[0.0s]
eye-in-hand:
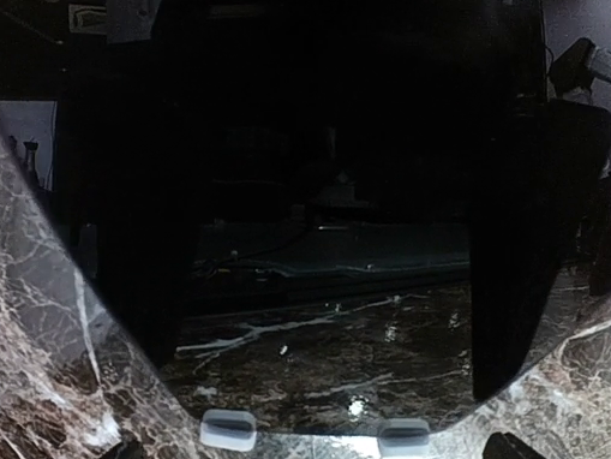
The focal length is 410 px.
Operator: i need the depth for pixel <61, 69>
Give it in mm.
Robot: 114 millimeters
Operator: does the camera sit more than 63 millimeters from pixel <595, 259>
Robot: yes
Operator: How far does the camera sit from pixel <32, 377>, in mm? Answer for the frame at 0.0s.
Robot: 122 millimeters
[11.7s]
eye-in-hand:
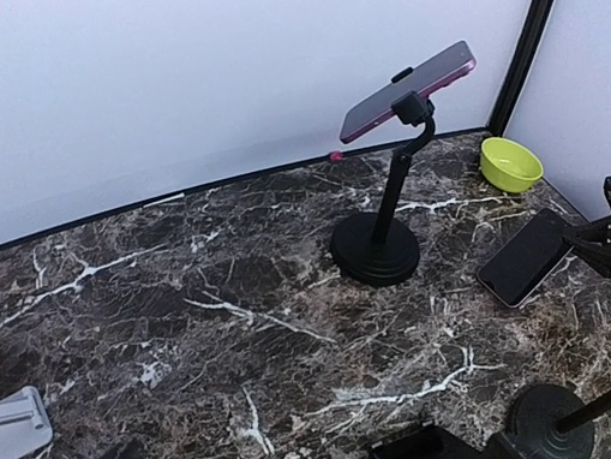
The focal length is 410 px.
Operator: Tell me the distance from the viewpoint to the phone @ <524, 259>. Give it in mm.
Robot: 485 millimeters
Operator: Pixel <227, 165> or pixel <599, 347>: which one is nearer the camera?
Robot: pixel <599, 347>
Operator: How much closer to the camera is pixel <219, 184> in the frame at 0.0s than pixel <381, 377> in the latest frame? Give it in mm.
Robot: 276 millimeters
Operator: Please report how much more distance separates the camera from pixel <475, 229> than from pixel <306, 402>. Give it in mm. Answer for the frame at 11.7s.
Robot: 190 millimeters
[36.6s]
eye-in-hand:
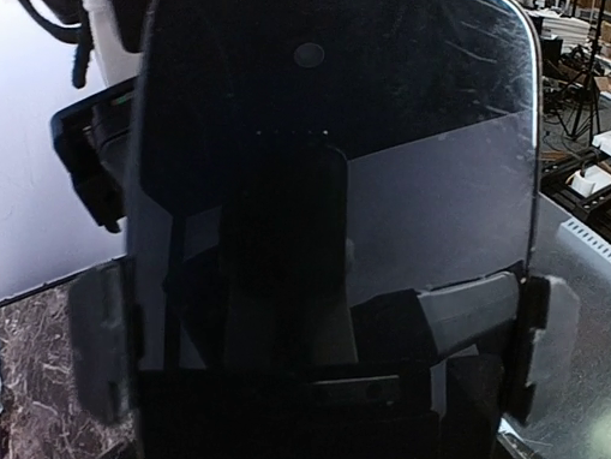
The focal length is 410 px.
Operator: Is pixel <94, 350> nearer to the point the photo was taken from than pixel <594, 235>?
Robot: yes
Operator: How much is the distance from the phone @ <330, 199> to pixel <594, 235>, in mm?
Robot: 675 millimeters
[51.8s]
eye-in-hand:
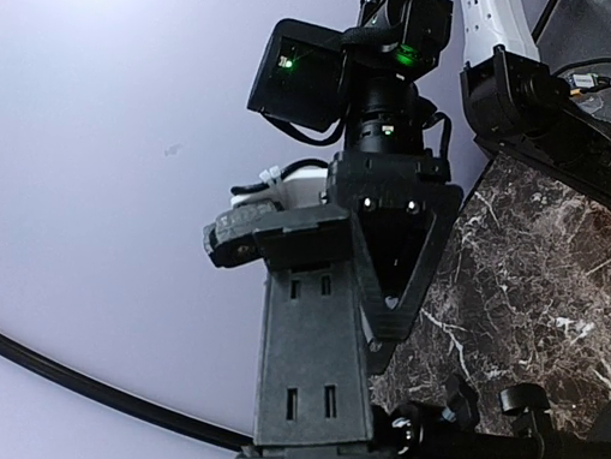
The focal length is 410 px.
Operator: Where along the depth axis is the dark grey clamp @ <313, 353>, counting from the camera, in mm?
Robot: 98 millimeters
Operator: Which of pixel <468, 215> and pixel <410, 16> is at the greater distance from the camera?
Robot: pixel <468, 215>
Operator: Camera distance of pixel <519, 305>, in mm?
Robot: 375 millimeters
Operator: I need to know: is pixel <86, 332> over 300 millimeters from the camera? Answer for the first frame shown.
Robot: no
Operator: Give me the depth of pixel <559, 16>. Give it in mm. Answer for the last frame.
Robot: 471 millimeters
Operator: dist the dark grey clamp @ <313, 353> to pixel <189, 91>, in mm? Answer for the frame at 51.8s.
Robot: 512 millimeters
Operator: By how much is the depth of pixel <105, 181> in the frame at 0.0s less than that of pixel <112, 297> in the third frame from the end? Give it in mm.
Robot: 312 millimeters
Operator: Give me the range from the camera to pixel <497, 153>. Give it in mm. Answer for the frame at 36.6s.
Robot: 67 millimeters
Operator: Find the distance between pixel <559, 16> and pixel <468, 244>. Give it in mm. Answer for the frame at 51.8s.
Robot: 374 millimeters
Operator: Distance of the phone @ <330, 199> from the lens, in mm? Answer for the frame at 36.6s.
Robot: 67 millimeters
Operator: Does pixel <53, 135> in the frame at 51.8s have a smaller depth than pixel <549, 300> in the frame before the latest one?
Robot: no
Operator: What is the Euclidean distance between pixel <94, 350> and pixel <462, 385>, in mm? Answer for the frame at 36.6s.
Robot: 67 millimeters
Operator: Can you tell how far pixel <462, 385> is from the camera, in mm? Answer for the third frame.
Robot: 71 millimeters
